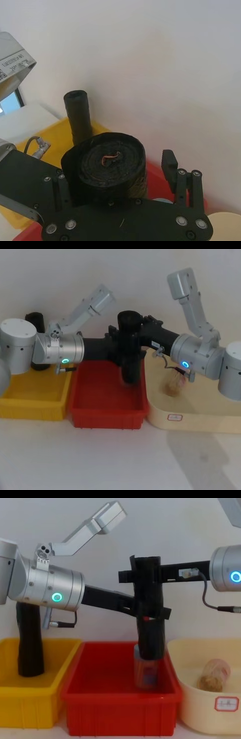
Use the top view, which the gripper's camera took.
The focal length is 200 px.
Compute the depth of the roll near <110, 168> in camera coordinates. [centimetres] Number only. 12.2
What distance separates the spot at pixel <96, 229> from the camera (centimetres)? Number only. 9.8
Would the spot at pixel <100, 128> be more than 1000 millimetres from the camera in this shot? No.
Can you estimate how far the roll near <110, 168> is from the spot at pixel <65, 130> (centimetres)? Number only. 38.3
